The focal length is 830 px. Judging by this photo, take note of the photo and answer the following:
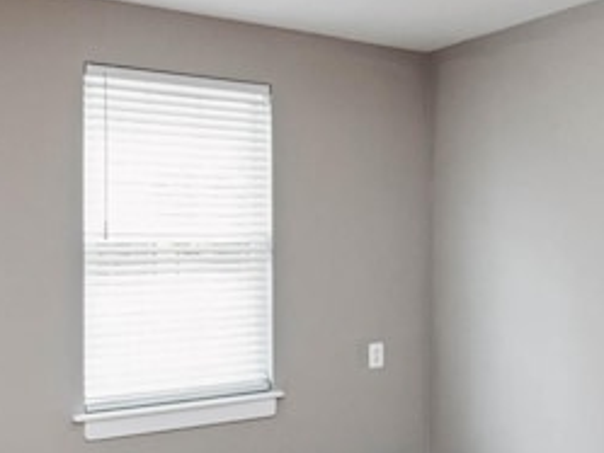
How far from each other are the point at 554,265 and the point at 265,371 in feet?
4.87

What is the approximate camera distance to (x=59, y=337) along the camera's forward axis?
3.56 meters

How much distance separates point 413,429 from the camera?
14.6 feet

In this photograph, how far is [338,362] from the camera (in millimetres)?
4241

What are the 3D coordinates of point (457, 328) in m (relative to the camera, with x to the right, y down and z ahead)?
(0.84, 0.55, 4.33)

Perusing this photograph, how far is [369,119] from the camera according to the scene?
4.38 metres

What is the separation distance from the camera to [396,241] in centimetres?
443

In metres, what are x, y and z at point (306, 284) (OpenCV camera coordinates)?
(0.03, 0.30, 4.16)

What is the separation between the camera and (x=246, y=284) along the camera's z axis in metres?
4.02

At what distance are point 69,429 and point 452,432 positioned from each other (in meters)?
1.97

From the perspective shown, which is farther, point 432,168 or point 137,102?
point 432,168

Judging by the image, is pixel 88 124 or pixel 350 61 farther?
pixel 350 61

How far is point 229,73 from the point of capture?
3.99 metres

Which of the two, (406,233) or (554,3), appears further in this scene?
(406,233)

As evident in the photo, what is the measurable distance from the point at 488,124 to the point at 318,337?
4.53 ft

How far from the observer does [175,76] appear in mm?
3853

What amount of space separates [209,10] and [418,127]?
131 cm

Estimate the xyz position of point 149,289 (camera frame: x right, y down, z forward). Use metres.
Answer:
(-0.67, 0.29, 3.77)

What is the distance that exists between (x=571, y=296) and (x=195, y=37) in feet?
6.82

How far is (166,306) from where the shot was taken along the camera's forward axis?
3811 mm

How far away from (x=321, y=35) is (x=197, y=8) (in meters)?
0.71
